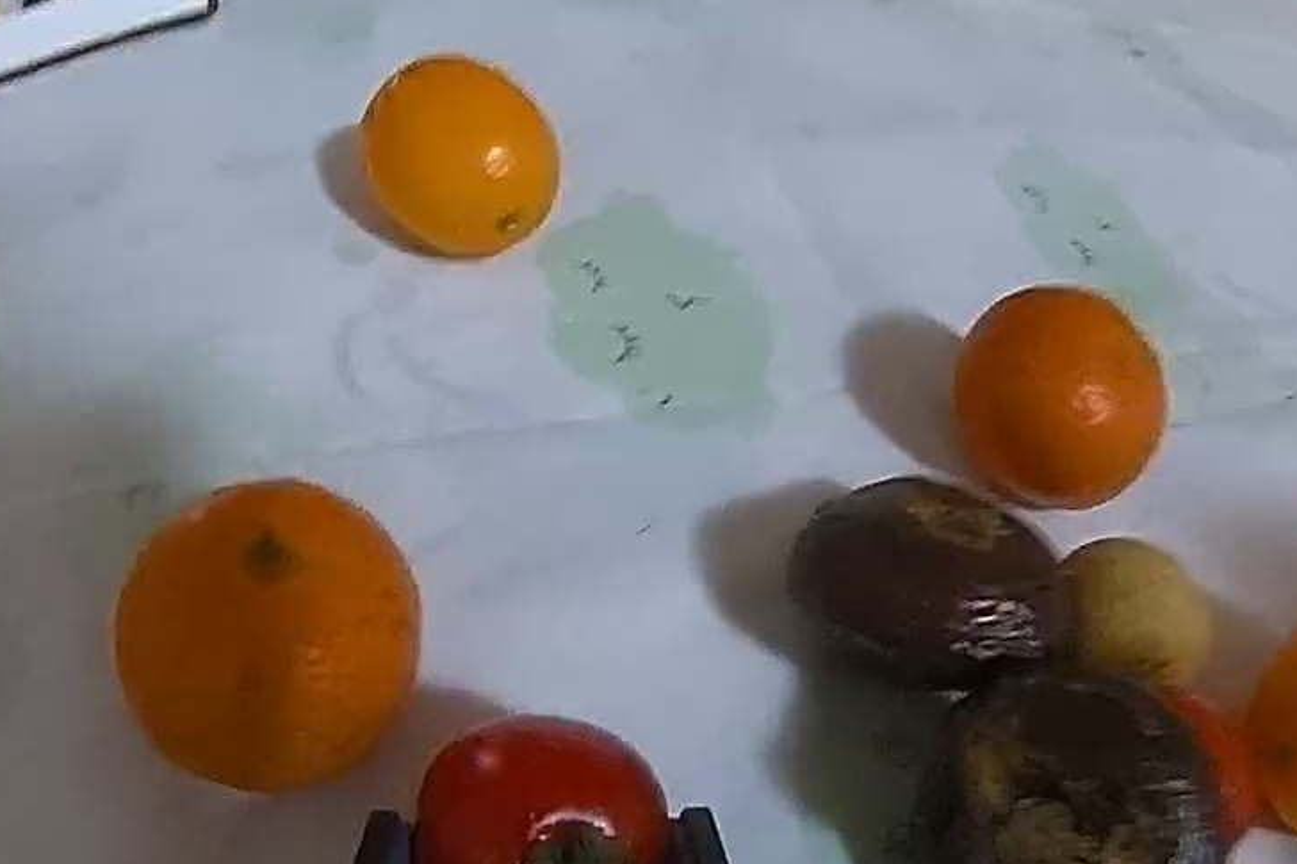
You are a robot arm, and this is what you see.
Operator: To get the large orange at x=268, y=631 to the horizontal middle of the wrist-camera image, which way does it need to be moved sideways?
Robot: Right.
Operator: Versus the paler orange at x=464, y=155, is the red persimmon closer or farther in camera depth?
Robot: Closer.
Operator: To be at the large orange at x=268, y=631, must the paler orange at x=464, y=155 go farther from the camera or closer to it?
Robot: Closer.
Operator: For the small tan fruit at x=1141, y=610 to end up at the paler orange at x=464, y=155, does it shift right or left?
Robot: Left.
